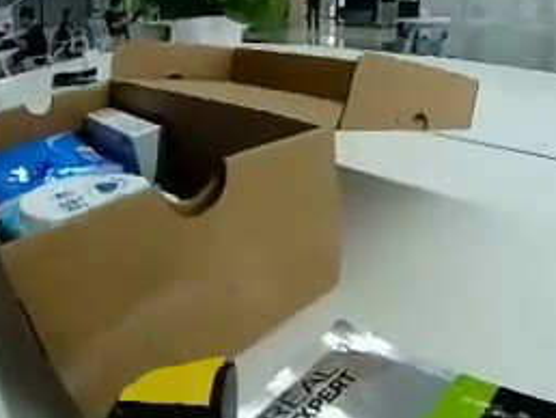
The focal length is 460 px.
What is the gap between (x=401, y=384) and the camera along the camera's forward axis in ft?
0.581

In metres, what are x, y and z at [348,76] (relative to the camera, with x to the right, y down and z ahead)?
(0.059, -0.116, 0.383)

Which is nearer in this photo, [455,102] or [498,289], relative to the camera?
[498,289]

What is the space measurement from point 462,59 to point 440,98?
3.082 feet

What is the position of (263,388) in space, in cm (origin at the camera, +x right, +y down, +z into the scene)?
(-1.0, 7.8, 18.9)

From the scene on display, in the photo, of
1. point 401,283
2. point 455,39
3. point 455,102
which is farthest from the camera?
point 455,39

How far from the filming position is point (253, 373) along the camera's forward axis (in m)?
0.199

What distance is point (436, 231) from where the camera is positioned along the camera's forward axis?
295 mm

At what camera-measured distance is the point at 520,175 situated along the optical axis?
0.365 meters

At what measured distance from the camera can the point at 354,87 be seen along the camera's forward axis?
0.216 metres

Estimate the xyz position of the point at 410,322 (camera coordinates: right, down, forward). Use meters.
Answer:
(0.064, 0.058, 0.217)

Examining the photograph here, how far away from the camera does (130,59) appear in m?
0.424

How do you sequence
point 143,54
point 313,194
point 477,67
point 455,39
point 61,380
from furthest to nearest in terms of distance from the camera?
point 455,39 > point 477,67 > point 143,54 > point 313,194 > point 61,380

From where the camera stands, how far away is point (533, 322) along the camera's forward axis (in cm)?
20.0

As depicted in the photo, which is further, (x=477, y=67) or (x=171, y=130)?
(x=477, y=67)

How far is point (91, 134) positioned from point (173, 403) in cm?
33.3

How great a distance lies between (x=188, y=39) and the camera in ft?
2.709

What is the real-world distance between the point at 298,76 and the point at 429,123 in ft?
0.594

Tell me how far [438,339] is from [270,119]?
140 mm

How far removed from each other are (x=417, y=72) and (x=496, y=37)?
3.154 feet

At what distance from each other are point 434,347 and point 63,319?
0.160 metres

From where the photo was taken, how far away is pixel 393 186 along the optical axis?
1.213ft
